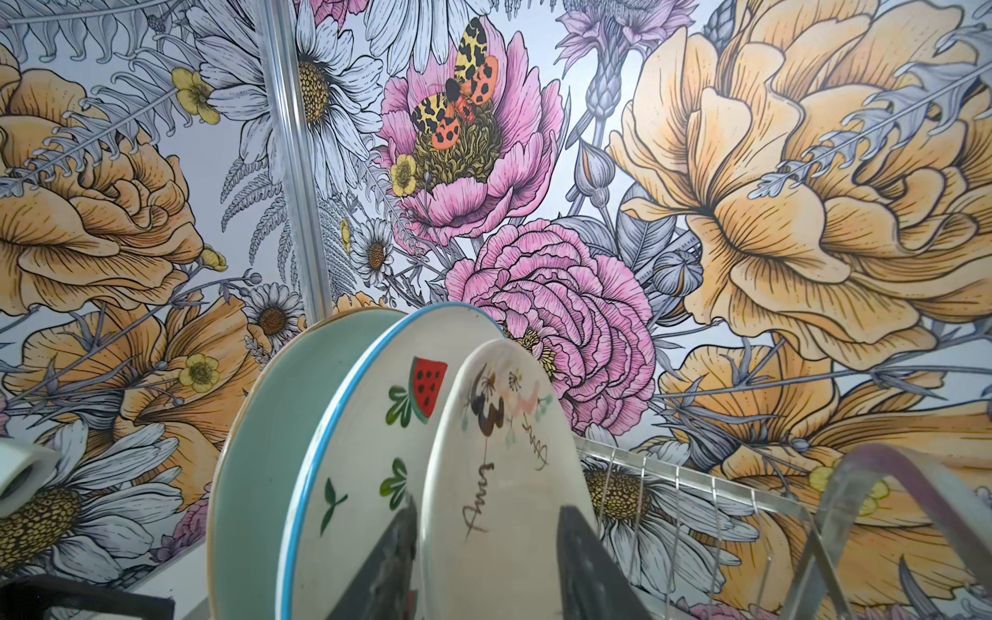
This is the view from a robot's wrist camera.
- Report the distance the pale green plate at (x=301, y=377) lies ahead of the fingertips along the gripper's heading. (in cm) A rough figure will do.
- About 8 cm.
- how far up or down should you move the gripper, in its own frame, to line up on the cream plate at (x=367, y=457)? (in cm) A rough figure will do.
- 3 cm down.
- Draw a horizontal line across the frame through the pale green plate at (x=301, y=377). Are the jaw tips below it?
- Yes.
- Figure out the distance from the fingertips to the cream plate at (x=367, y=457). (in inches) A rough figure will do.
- About 3 in.
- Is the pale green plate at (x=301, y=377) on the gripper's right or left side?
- Left.
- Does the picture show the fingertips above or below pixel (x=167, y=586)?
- Above.
